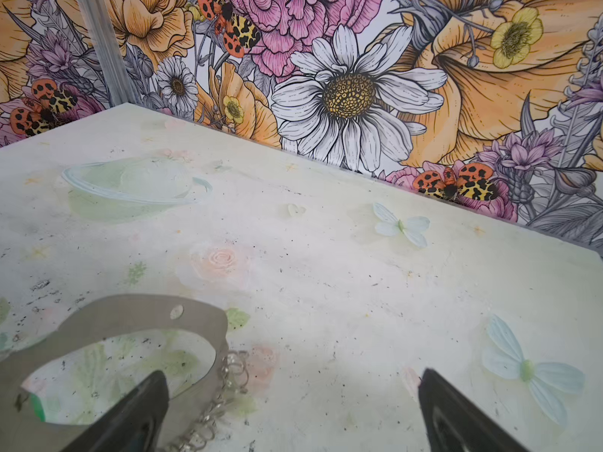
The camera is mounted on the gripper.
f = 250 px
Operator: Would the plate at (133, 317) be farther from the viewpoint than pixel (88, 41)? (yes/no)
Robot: No.
